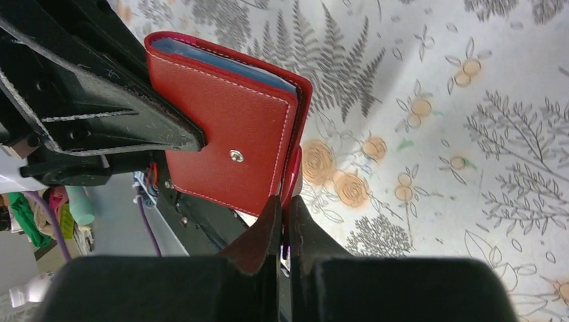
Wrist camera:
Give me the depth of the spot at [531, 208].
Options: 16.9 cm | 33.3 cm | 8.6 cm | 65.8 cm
16.9 cm
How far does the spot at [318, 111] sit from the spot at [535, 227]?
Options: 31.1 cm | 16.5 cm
16.5 cm
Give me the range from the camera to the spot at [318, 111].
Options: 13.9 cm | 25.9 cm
25.9 cm
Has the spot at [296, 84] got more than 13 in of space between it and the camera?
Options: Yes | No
No
